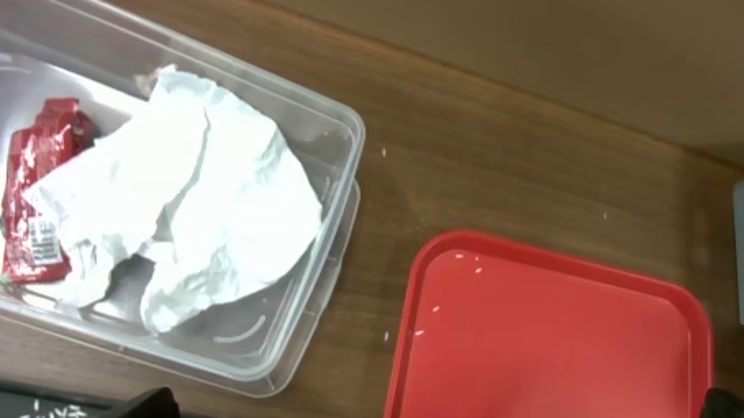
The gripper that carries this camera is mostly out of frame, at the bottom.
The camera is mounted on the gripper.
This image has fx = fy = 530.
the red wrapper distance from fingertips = 39.0 centimetres
